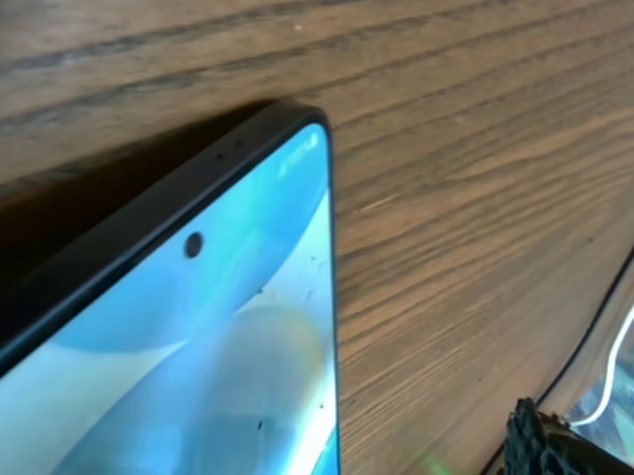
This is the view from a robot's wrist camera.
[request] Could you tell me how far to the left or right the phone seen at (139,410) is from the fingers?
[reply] Left 0.027 m.
